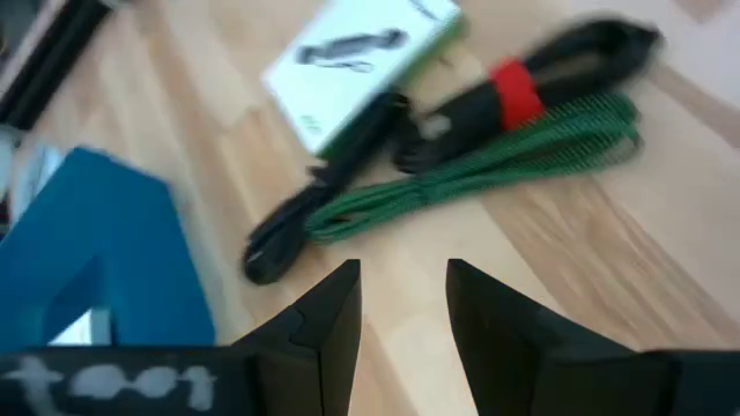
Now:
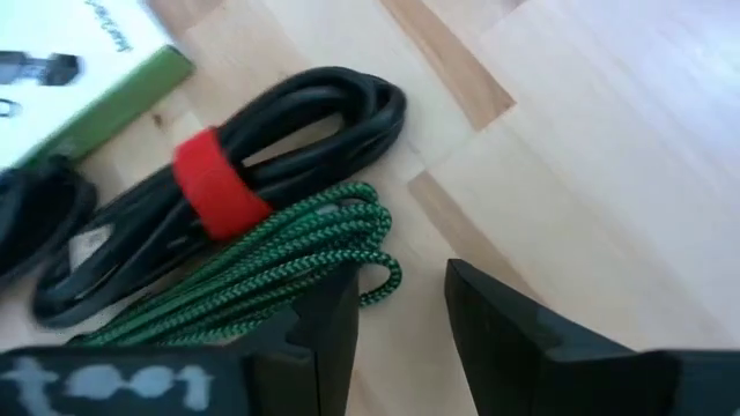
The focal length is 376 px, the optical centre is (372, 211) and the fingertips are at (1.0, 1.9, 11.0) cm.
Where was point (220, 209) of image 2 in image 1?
[519, 107]
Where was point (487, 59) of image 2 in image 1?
out of view
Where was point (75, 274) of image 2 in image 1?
[430, 143]
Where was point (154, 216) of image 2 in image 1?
[482, 110]
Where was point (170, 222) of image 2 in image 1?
[489, 114]
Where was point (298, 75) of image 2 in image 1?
[586, 21]
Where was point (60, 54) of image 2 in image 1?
[389, 29]
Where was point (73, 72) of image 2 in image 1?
[399, 39]
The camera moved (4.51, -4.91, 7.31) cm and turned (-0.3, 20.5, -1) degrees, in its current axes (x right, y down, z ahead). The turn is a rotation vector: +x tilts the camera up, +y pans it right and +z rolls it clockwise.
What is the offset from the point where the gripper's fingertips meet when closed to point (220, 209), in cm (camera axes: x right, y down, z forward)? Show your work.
Match in image 1: (519, 107)
Lens distortion: small
Corrected for the turn = (519, 107) rotated by (0.3, -20.5, 1) degrees = (379, 113)
Parallax in x = 379 - 220 = 159 px
Pixels from centre = 379 - 372 = 7 px
Depth = (focal length * move right - pixels from centre * move ahead) / parallax = (376 * 4.51 - 7 * 7.31) / 159 = (1695.76 - 51.17) / 159 = 1644.59 / 159 = 10.3 cm
Right of the camera = (x - centre x) * depth / focal length = (220 - 372) * 10.3 / 376 = -4.2 cm
Down from the camera = (y - centre y) * depth / focal length = (209 - 211) * 10.3 / 376 = -0.1 cm
From the fingertips = (right, down, depth) - fingertips = (-4.2, -0.1, 10.3) - (1.0, 1.9, 11.0) = (-5.2, -2.0, -0.7) cm
If I closed now, would that point be between the fingertips? no
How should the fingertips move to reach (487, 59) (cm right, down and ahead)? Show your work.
Match in image 1: out of view, so can't triangulate
Depth: about 11.8 cm
Right of the camera = (x - centre x) * depth / focal length = (487 - 372) * 11.8 / 376 = 3.6 cm
Down from the camera = (y - centre y) * depth / focal length = (59 - 211) * 11.8 / 376 = -4.8 cm
From the fingertips = (right, down, depth) - fingertips = (3.6, -4.8, 11.8) - (1.0, 1.9, 11.0) = (2.6, -6.7, 0.8) cm
If I closed now, would that point be between the fingertips? no
